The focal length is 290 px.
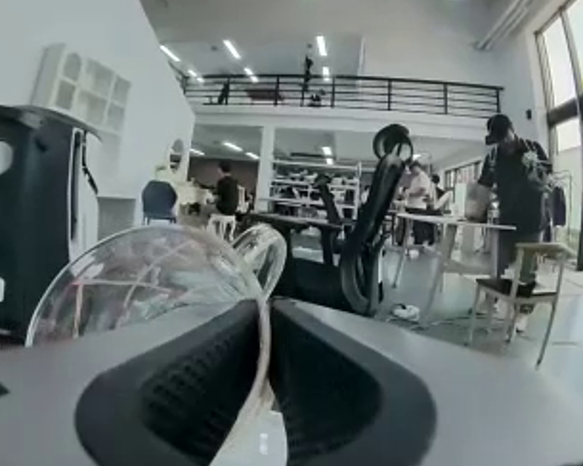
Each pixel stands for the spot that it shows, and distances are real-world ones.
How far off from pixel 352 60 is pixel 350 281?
273.99 inches

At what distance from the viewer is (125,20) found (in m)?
2.31

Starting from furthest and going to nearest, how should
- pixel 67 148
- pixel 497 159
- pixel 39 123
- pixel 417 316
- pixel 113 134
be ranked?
pixel 113 134 > pixel 417 316 > pixel 497 159 > pixel 67 148 > pixel 39 123

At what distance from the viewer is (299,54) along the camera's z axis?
6339 mm

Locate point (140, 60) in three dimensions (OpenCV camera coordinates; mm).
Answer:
(-1844, -2013, 2760)

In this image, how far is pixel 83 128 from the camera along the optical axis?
118.1 centimetres

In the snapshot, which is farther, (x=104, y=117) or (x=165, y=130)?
(x=165, y=130)

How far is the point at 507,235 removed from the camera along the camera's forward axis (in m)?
1.84

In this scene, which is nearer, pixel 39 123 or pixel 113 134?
pixel 39 123

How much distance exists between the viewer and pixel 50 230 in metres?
1.12

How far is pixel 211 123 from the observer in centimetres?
623.0

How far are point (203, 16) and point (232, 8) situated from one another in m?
0.79

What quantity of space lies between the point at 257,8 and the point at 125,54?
4798mm

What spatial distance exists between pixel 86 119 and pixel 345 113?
5.04 metres

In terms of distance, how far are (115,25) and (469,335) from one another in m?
4.23

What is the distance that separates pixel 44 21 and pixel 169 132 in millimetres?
2344

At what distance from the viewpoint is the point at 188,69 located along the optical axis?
6.61 metres

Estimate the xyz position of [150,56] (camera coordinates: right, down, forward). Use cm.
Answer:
(-181.2, -216.8, 291.1)

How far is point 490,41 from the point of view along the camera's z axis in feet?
16.34

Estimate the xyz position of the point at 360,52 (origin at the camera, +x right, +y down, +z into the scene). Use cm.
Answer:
(178.1, -429.7, 601.0)

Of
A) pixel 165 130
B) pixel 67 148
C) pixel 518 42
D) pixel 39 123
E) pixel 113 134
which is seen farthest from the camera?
pixel 518 42

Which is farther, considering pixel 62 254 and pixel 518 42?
pixel 518 42

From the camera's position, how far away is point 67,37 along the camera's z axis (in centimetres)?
174.3
